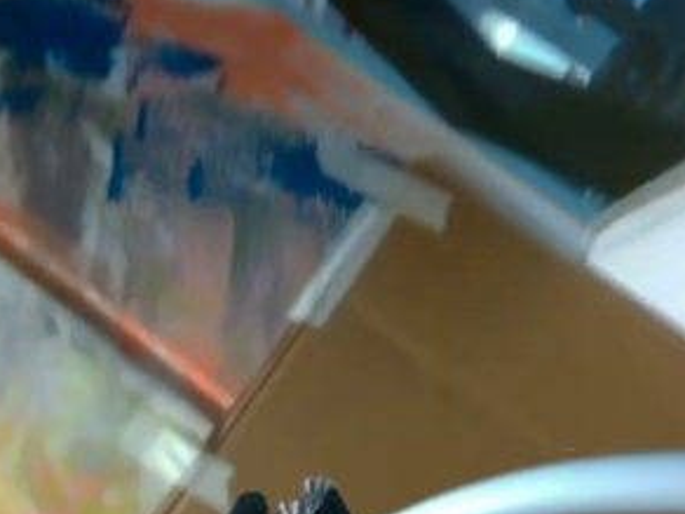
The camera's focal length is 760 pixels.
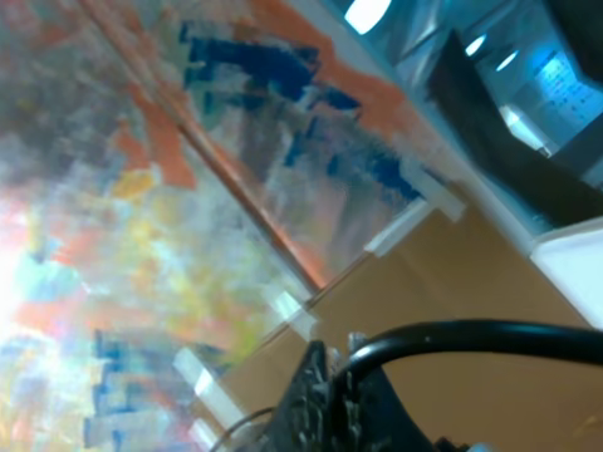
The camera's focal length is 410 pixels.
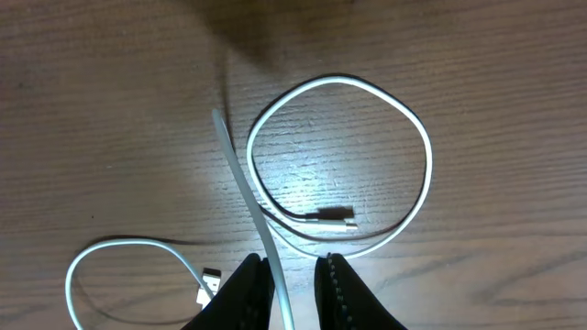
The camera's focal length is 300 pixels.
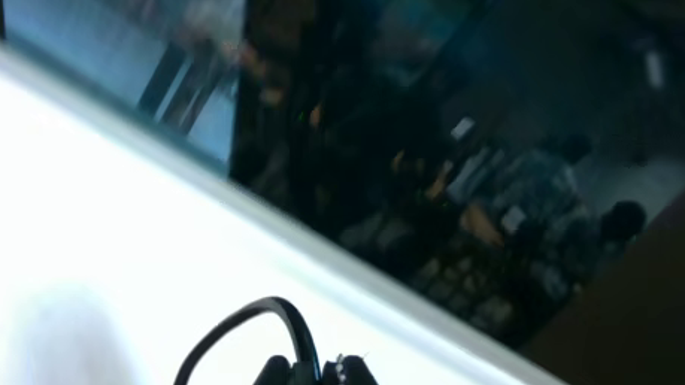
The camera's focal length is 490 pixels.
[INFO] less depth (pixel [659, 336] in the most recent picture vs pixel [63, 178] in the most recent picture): Pixel [63, 178] in the most recent picture
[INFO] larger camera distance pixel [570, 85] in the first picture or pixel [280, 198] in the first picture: Pixel [280, 198] in the first picture
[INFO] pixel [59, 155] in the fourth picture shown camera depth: 37.9 centimetres
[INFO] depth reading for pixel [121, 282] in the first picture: 98.0 centimetres
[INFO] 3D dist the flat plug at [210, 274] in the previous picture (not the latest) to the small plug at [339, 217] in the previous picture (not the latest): 9.8 centimetres
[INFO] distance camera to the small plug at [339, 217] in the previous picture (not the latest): 18.7 centimetres
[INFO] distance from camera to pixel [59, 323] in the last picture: 43.9 centimetres
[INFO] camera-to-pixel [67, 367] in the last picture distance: 45.9 centimetres
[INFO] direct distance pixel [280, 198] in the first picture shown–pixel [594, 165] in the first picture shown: 40.0 centimetres
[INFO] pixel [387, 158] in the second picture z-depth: 102.3 centimetres
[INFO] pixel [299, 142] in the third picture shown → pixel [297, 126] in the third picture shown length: 1.0 centimetres
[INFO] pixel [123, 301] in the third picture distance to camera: 21.4 centimetres
